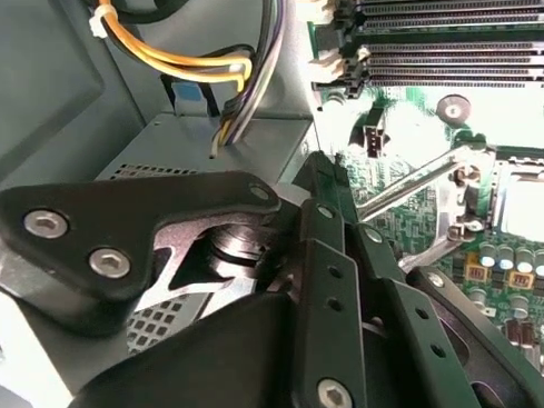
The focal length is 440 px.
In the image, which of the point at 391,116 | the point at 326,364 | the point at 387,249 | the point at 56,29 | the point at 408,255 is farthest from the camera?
the point at 408,255

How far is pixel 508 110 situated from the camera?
14.3cm

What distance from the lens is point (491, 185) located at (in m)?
0.164

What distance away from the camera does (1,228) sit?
0.069 m

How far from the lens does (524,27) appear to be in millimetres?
124

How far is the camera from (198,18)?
0.179 meters

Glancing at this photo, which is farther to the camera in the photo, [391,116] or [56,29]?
[56,29]

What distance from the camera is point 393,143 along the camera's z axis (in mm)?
172

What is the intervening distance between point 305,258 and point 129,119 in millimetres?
168

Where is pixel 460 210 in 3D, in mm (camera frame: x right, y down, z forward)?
(78, 3, 178)

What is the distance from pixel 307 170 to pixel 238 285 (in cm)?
5.6

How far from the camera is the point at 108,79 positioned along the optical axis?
215 millimetres

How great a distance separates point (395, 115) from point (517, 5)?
0.182 feet

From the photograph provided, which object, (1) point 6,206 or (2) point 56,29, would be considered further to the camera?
(2) point 56,29

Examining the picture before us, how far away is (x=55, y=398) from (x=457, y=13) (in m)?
0.132

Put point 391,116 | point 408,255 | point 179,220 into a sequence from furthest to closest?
point 408,255, point 391,116, point 179,220

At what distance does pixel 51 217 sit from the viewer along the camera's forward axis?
7.6 cm

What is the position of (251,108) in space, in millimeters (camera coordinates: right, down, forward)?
(-8, -37, 171)

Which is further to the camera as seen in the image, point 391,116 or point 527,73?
point 391,116

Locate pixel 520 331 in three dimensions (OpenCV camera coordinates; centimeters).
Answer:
(12.5, 6.5, 21.4)

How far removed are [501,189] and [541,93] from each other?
3.9 cm

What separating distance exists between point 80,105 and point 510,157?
0.179m

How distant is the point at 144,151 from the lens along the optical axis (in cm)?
20.4
